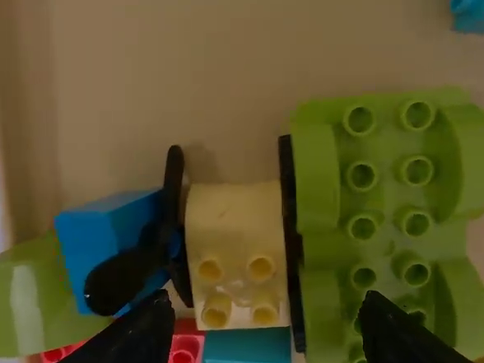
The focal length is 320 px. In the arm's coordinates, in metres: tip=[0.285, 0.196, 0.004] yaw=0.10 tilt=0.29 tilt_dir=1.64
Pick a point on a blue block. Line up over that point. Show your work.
Blue block: at (241, 357)
Spot straight below the gripper: (265, 298)
Offset right in the picture ≈ -0.009 m
Offset up in the picture ≈ -0.026 m
Picture right, in the arm's axes = (cos(yaw), sin(yaw)) = (cos(0.10), sin(0.10)) = (0.995, 0.100)
Picture up, in the arm's axes = (-sin(yaw), cos(yaw)) = (-0.100, 0.995)
Move = offset right × picture right + offset up × picture up = -0.009 × (0.995, 0.100) + (-0.026) × (-0.100, 0.995) = (-0.006, -0.027) m
New position = tip + move = (0.285, 0.196) + (-0.006, -0.027) = (0.279, 0.169) m
Length of the move = √((-0.006)² + (-0.027)²) = 0.028 m
Lined up before the move (within 0.02 m)? 0.028 ≥ 0.02, so no
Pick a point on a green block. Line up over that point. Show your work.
Green block: at (38, 320)
Spot straight below the gripper: (265, 298)
Offset right in the picture ≈ -0.070 m
Offset up in the picture ≈ -0.005 m
Picture right, in the arm's axes = (cos(yaw), sin(yaw)) = (cos(0.10), sin(0.10)) = (0.995, 0.100)
Picture up, in the arm's axes = (-sin(yaw), cos(yaw)) = (-0.100, 0.995)
Move = offset right × picture right + offset up × picture up = -0.070 × (0.995, 0.100) + (-0.005) × (-0.100, 0.995) = (-0.069, -0.012) m
New position = tip + move = (0.285, 0.196) + (-0.069, -0.012) = (0.216, 0.184) m
Length of the move = √((-0.069)² + (-0.012)²) = 0.070 m
Lined up before the move (within 0.02 m)? 0.070 ≥ 0.02, so no
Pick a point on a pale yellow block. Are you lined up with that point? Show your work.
Pale yellow block: at (234, 221)
Spot straight below the gripper: (265, 298)
Offset right in the picture ≈ -0.010 m
Offset up in the picture ≈ 0.025 m
Picture right, in the arm's axes = (cos(yaw), sin(yaw)) = (cos(0.10), sin(0.10)) = (0.995, 0.100)
Picture up, in the arm's axes = (-sin(yaw), cos(yaw)) = (-0.100, 0.995)
Move = offset right × picture right + offset up × picture up = -0.010 × (0.995, 0.100) + 0.025 × (-0.100, 0.995) = (-0.012, 0.024) m
New position = tip + move = (0.285, 0.196) + (-0.012, 0.024) = (0.273, 0.220) m
Length of the move = √((-0.012)² + 0.024²) = 0.027 m
Lined up (within 0.02 m)? 0.027 ≥ 0.02, so no
